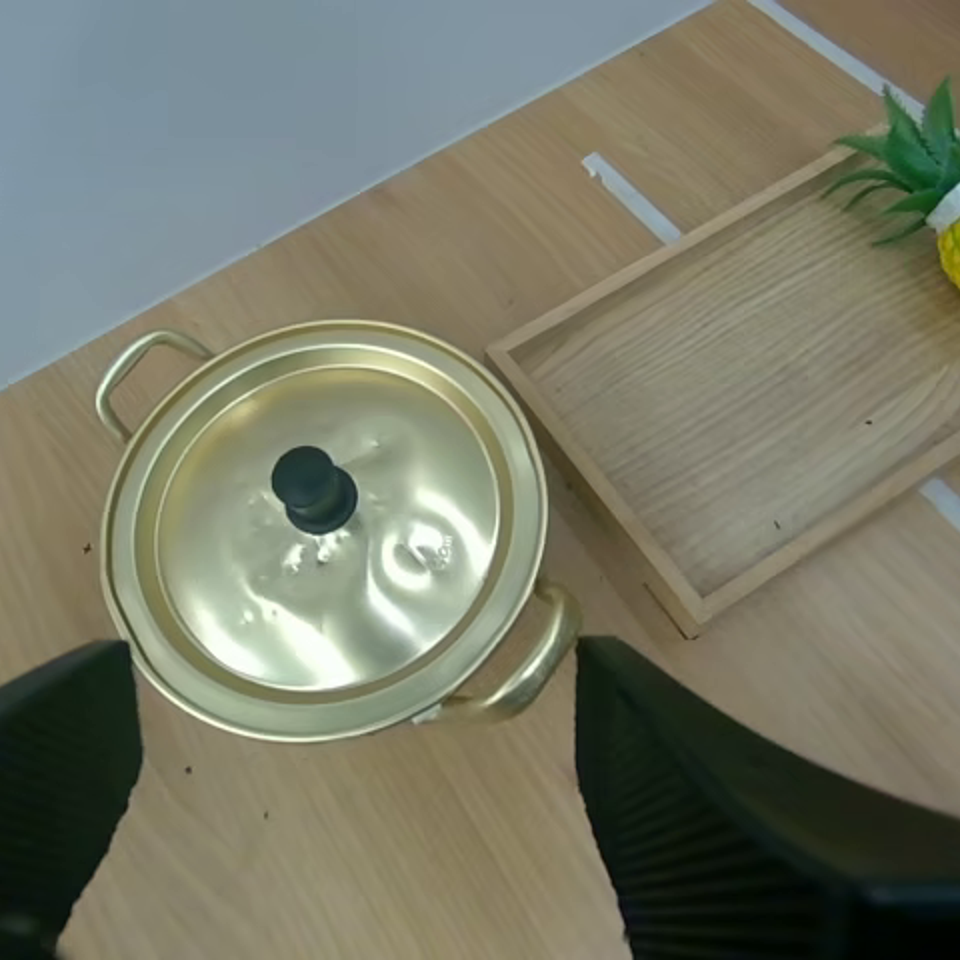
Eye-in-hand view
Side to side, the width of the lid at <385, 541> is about 17 cm.
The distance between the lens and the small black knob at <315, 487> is 27 cm.
